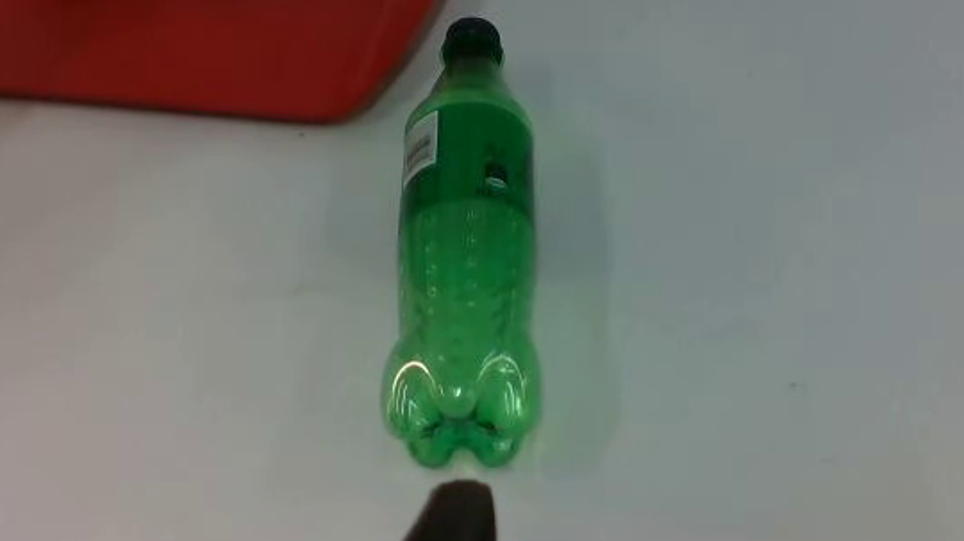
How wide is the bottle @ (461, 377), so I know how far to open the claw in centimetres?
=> 5.7
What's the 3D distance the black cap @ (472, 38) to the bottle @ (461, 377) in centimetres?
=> 20.8
